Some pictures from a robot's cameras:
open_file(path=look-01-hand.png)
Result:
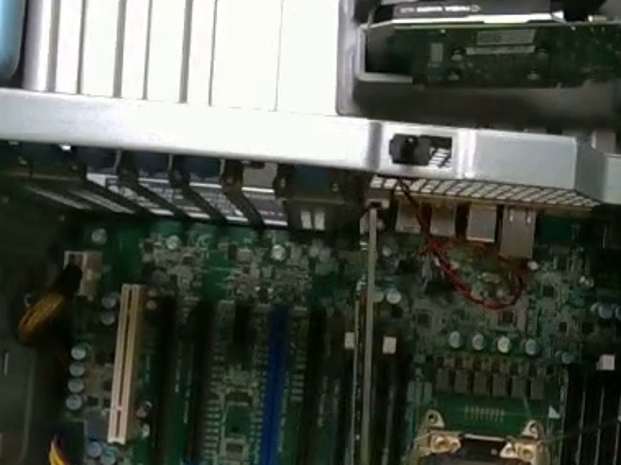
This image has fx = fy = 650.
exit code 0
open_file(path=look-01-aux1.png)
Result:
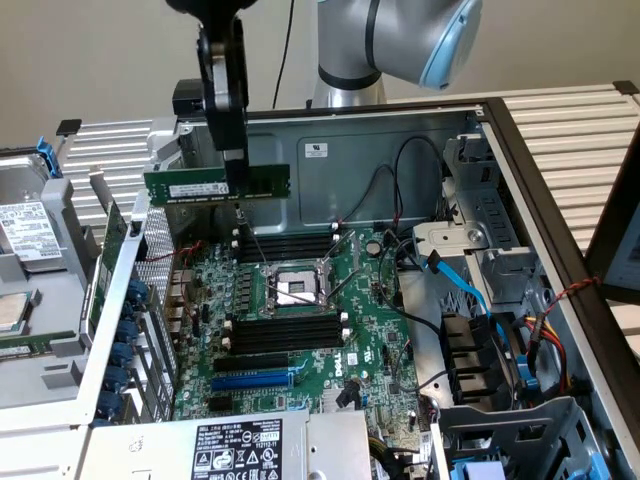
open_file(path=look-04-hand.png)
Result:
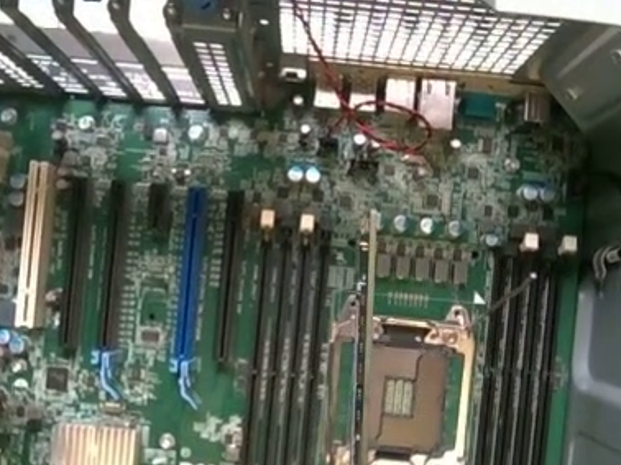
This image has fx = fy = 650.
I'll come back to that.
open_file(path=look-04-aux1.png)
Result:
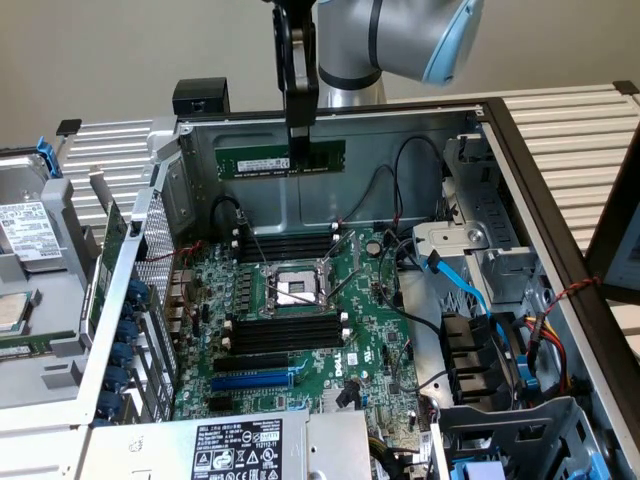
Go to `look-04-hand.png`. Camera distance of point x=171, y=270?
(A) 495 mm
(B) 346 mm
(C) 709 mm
(B) 346 mm
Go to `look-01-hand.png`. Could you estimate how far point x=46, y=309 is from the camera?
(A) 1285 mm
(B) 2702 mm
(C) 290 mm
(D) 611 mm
(C) 290 mm
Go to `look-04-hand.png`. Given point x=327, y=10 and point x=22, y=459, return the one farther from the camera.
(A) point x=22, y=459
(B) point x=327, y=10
(A) point x=22, y=459
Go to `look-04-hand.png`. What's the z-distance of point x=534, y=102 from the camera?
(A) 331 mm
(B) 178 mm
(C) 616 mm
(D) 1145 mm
(A) 331 mm
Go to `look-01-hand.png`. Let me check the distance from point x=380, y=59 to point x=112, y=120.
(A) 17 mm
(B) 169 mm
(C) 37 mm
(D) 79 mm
(B) 169 mm
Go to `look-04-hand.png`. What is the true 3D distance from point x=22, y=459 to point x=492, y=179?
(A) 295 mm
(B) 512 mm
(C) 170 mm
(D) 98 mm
(A) 295 mm
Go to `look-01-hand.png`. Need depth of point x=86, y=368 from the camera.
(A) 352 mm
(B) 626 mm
(A) 352 mm
